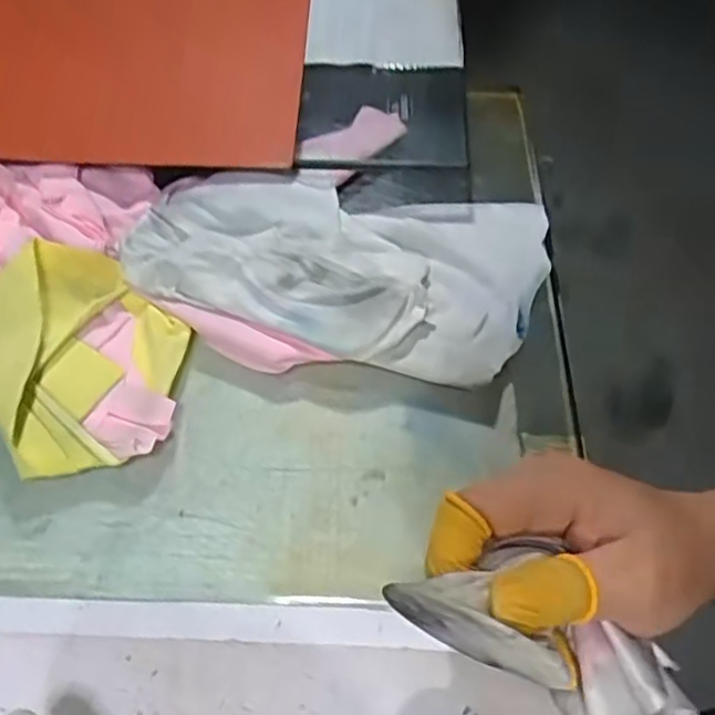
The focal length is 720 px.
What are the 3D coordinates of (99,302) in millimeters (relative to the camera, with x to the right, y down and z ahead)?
(-127, -27, 351)

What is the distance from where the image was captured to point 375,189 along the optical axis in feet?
1.365

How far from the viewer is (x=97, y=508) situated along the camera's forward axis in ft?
1.022

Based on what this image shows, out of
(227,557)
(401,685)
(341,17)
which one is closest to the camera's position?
(401,685)

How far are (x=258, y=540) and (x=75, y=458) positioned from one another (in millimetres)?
87

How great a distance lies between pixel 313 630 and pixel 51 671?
9.9 cm

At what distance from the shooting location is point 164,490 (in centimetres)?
31.6

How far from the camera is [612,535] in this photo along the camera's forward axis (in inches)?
9.17

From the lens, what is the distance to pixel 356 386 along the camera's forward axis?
13.52 inches

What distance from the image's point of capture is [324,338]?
1.101 ft

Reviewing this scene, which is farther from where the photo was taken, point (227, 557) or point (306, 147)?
point (306, 147)

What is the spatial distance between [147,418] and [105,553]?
0.196 ft

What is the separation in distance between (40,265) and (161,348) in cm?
7.4

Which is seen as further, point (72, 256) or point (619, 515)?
point (72, 256)

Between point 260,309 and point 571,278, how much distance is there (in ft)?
3.982

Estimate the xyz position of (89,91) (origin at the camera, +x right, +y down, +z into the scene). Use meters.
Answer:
(-0.176, -0.175, 0.470)

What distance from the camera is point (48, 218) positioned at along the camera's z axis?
36.3 centimetres

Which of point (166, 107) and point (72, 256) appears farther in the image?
point (166, 107)

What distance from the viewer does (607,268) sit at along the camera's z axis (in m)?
1.604

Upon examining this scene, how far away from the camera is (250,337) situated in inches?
13.52

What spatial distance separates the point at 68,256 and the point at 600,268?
1400 millimetres

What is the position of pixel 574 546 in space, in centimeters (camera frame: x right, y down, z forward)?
(7.1, 6.2, 23.4)

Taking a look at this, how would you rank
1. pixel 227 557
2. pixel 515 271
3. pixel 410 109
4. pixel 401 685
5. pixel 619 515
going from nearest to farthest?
1. pixel 619 515
2. pixel 401 685
3. pixel 227 557
4. pixel 515 271
5. pixel 410 109
